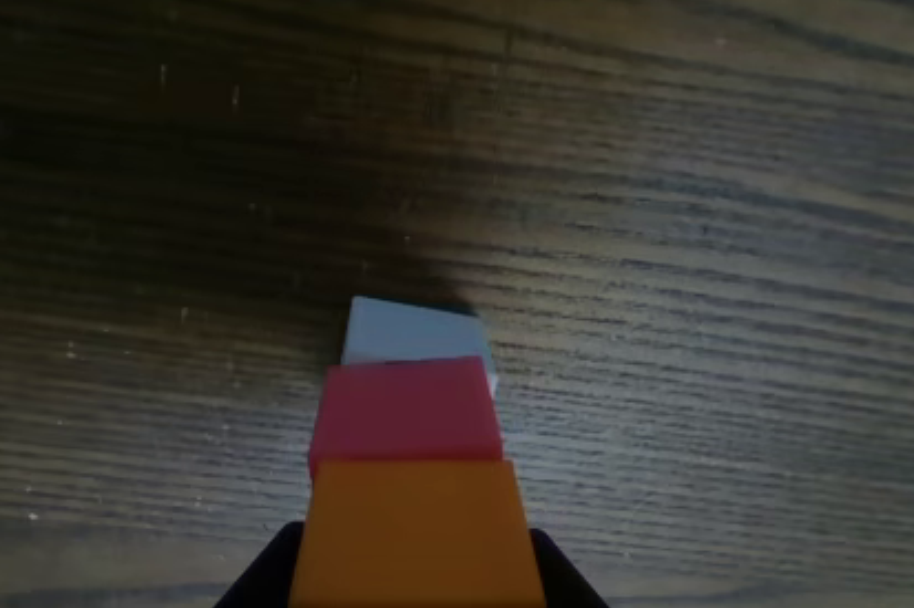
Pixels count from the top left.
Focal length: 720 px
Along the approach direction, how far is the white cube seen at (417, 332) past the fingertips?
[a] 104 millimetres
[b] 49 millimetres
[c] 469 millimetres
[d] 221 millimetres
b
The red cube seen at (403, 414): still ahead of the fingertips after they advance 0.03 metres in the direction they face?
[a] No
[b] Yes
a
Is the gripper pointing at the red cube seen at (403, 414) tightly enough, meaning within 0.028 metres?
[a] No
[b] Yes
b
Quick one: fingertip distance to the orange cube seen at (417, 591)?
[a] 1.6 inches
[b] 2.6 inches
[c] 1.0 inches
c
